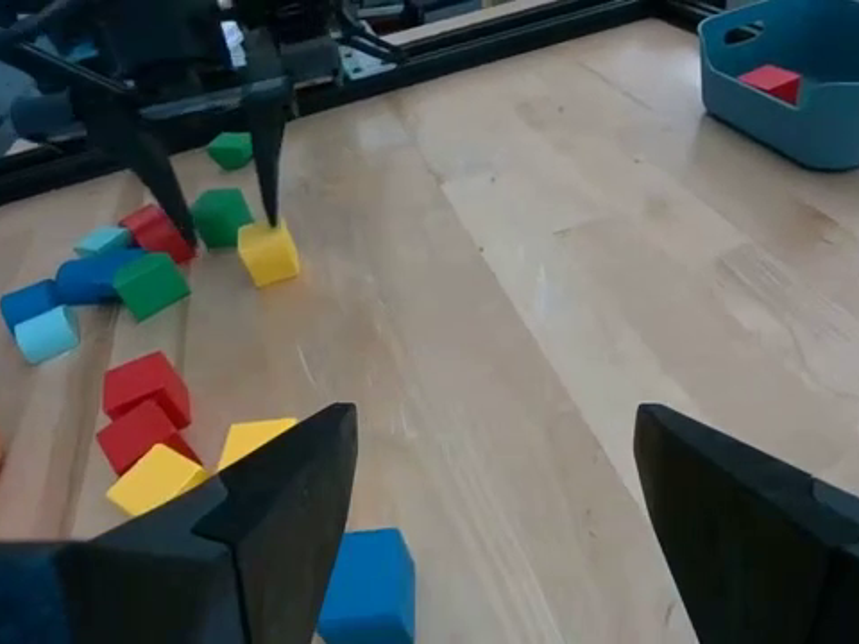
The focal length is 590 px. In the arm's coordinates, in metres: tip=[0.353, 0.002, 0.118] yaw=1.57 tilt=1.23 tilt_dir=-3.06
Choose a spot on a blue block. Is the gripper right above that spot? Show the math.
Blue block: pixel (27, 303)
Spot straight below the gripper: below the picture
Gap right in the picture ≈ -0.306 m
Gap up in the picture ≈ 0.221 m
Picture right, in the arm's axes = (cos(yaw), sin(yaw)) = (cos(1.57), sin(1.57)) = (0.001, 1.000)
Picture up, in the arm's axes = (-sin(yaw), cos(yaw)) = (-1.000, 0.001)
Move = gap right × picture right + gap up × picture up = -0.306 × (0.001, 1.000) + 0.221 × (-1.000, 0.001) = (-0.221, -0.306) m
Goal = tip + move = (0.353, 0.002) + (-0.221, -0.306) = (0.132, -0.304) m
Length of the move = √((-0.221)² + (-0.306)²) = 0.377 m
Lined up (within 0.02 m)? 0.377 ≥ 0.02, so no
